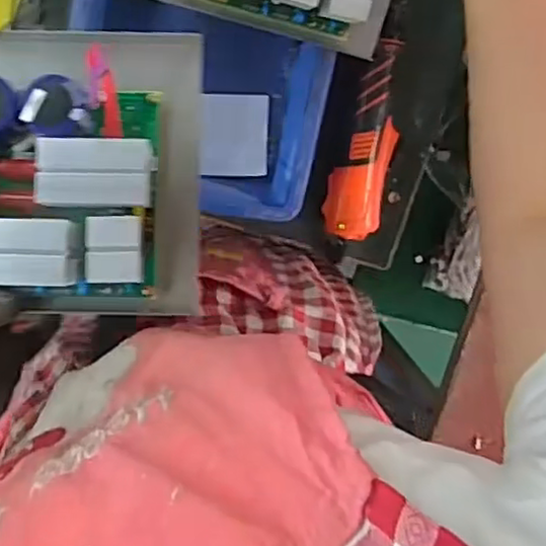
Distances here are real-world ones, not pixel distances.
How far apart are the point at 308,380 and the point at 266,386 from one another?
0.62 inches

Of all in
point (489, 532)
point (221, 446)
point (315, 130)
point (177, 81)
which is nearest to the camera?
point (489, 532)

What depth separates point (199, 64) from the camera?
1.319 ft

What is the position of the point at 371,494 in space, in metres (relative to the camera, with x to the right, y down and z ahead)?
(0.026, 0.061, 0.209)

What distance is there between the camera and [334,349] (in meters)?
0.505

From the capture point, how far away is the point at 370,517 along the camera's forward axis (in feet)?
0.682

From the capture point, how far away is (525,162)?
393mm

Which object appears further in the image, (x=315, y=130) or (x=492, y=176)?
(x=315, y=130)

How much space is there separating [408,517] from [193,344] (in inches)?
5.27

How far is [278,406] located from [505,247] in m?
0.190

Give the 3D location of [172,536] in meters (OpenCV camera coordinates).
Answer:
(-0.034, 0.083, 0.229)

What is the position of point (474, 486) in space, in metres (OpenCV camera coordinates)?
(0.057, 0.060, 0.217)

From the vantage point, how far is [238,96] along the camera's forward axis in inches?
23.37

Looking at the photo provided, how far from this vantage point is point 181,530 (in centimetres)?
22.9

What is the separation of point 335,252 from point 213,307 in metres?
0.201

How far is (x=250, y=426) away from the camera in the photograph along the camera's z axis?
0.253 m

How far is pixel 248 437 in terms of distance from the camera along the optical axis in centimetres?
25.0

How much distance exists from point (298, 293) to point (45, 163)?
260 millimetres

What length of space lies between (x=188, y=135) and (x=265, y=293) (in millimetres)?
138

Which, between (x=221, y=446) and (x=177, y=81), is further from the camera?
(x=177, y=81)

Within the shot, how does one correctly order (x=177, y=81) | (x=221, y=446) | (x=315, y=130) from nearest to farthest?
(x=221, y=446) → (x=177, y=81) → (x=315, y=130)

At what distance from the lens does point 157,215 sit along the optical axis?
39.9 centimetres
